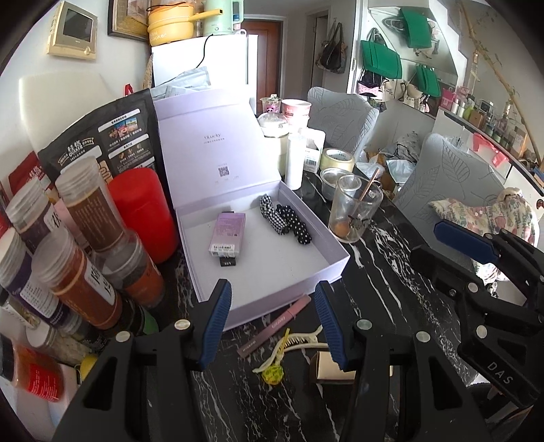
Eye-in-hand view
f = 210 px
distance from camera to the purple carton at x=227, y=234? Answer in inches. 13.3 inches
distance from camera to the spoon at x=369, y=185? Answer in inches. 13.4 inches
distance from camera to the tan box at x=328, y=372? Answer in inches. 7.4 inches
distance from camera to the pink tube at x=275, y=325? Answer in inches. 10.2 inches
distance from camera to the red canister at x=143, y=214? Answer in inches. 10.1 inches
